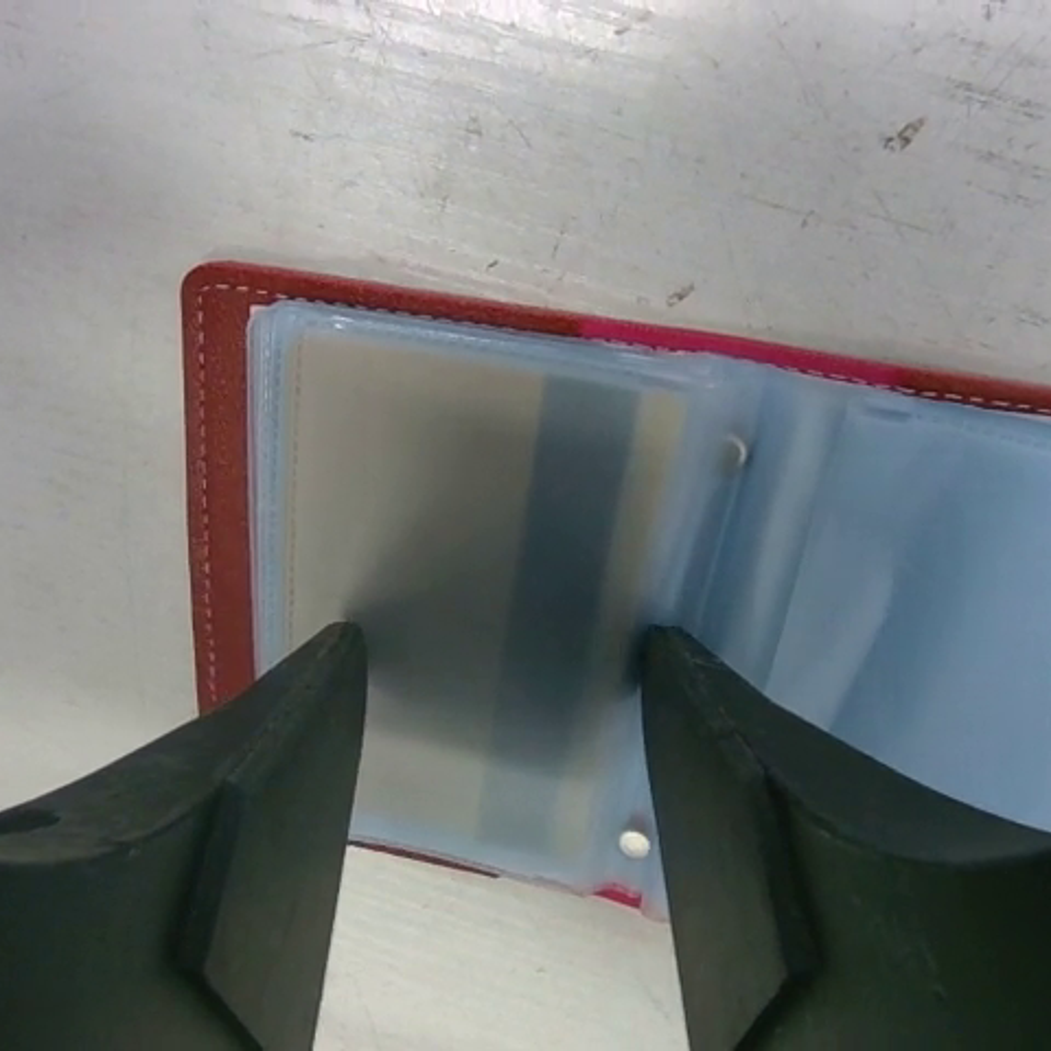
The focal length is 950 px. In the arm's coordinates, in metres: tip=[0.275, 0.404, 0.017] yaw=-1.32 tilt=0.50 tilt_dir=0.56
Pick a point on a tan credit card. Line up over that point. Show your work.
Tan credit card: pixel (474, 528)
Where the gripper would land: (504, 625)
Gap right in the image ≈ -0.005 m
Gap up in the image ≈ 0.017 m
Image right, in the arm's axes = (cos(yaw), sin(yaw)) = (cos(-1.32), sin(-1.32)) = (0.248, -0.969)
Image up, in the arm's axes = (-sin(yaw), cos(yaw)) = (0.969, 0.248)
Move = gap right * image right + gap up * image up = -0.005 * (0.248, -0.969) + 0.017 * (0.969, 0.248) = (0.015, 0.009) m
Goal = tip + move = (0.275, 0.404) + (0.015, 0.009) = (0.290, 0.413) m
Length of the move = sqrt(0.015^2 + 0.009^2) = 0.017 m
Lined up before moving (within 0.02 m)? 0.017 < 0.02, so yes
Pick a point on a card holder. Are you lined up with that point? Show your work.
Card holder: pixel (215, 460)
Where the gripper would land: (504, 625)
Gap right in the image ≈ -0.047 m
Gap up in the image ≈ 0.025 m
Image right, in the arm's axes = (cos(yaw), sin(yaw)) = (cos(-1.32), sin(-1.32)) = (0.248, -0.969)
Image up, in the arm's axes = (-sin(yaw), cos(yaw)) = (0.969, 0.248)
Move = gap right * image right + gap up * image up = -0.047 * (0.248, -0.969) + 0.025 * (0.969, 0.248) = (0.013, 0.052) m
Goal = tip + move = (0.275, 0.404) + (0.013, 0.052) = (0.288, 0.456) m
Length of the move = sqrt(0.013^2 + 0.052^2) = 0.054 m
Lined up (within 0.02 m)? 0.054 >= 0.02, so no
